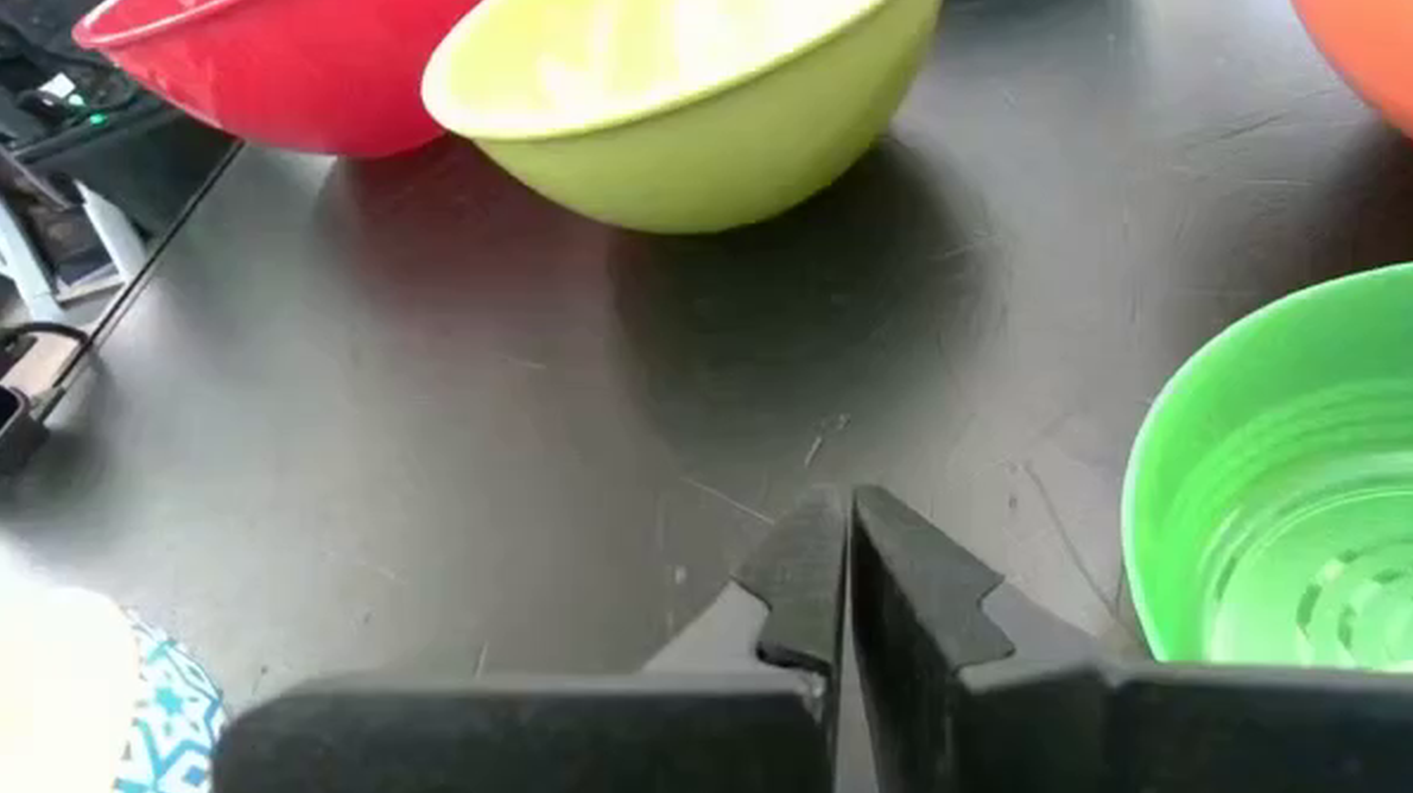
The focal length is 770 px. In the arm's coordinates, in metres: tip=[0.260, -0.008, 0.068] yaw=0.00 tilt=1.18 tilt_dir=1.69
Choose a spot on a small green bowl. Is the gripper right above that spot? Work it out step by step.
Small green bowl: pixel (1338, 516)
Where the gripper would land: (899, 684)
Offset right in the picture ~ 0.083 m
Offset up in the picture ~ 0.017 m
Picture right, in the arm's axes = (cos(yaw), sin(yaw)) = (cos(0.00), sin(0.00)) = (1.000, 0.000)
Picture up, in the arm's axes = (-sin(yaw), cos(yaw)) = (0.000, 1.000)
Move = offset right * picture right + offset up * picture up = 0.083 * (1.000, 0.000) + 0.017 * (0.000, 1.000) = (0.083, 0.017) m
Target = tip + move = (0.260, -0.008) + (0.083, 0.017) = (0.343, 0.009) m
Distance to move = sqrt(0.083**2 + 0.017**2) = 0.085 m
Lined up (within 0.02 m)? 0.085 >= 0.02, so no
